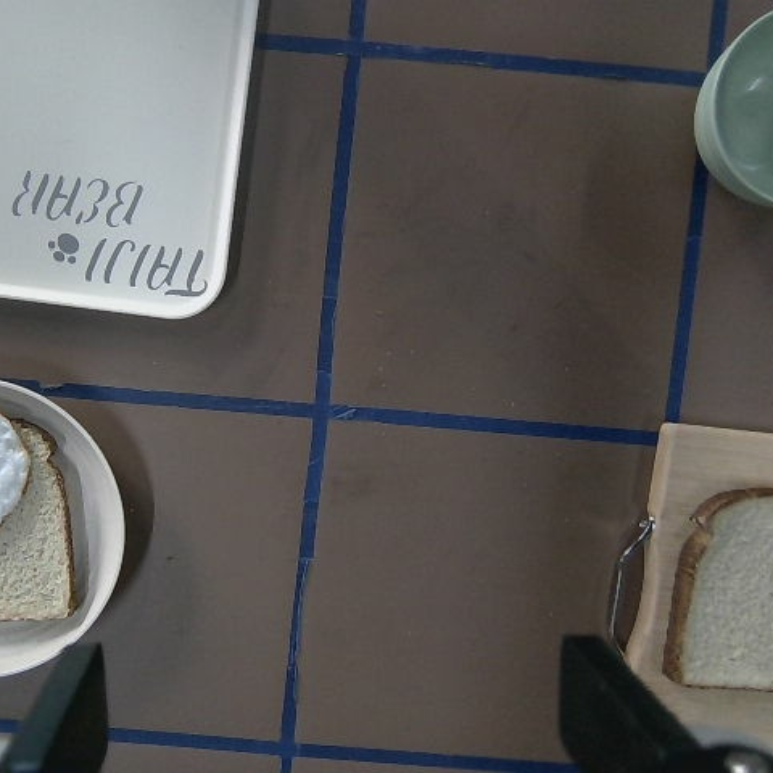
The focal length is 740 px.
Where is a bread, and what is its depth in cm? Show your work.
Pixel: (725, 635)
Edges: (723, 493), (723, 686)
Apparent span = 686 - 493 = 193 px
Physical span: about 13.0 cm
Distance from the camera = focal length * physical span / apparent span = 740 * 13.0 / 193 = 49.8 cm
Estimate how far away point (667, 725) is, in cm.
11.2
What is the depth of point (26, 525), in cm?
49.1
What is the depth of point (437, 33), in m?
0.483
